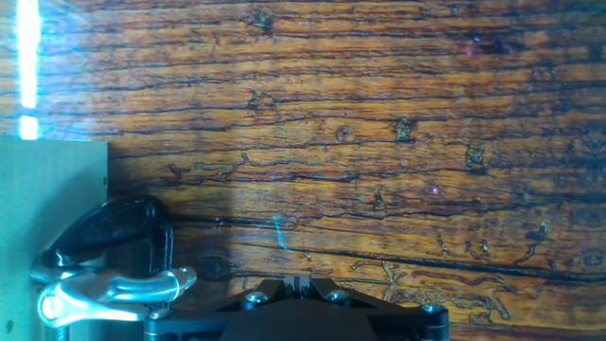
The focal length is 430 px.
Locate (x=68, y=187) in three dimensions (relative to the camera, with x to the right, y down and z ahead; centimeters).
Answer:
(-19.5, 1.7, 35.3)

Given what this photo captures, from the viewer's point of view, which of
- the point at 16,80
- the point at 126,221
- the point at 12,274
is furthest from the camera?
the point at 16,80

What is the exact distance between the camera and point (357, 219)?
43.6 cm

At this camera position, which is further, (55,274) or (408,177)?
(408,177)

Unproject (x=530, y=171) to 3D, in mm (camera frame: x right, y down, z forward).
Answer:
(229, 5, 439)

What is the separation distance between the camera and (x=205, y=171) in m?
0.430

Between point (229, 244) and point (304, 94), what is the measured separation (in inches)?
6.69

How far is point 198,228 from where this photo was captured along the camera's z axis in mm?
432

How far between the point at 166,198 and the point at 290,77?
17.4 centimetres

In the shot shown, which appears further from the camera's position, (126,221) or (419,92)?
(419,92)

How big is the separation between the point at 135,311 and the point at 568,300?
1.383ft

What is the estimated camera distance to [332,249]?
436 mm

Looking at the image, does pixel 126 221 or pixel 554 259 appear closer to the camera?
pixel 126 221

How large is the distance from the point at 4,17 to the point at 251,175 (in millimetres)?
287

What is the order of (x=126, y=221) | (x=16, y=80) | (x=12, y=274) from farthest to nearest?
(x=16, y=80) > (x=126, y=221) > (x=12, y=274)

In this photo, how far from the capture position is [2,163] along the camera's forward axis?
0.887ft

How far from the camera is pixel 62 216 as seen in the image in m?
0.343

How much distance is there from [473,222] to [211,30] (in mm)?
327

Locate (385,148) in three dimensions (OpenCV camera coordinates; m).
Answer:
(0.081, -0.019, 0.433)

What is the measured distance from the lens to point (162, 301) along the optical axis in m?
0.296

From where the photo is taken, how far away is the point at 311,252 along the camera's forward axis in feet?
1.430

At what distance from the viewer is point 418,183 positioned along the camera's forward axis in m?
0.436

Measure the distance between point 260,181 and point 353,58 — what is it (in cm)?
15.5
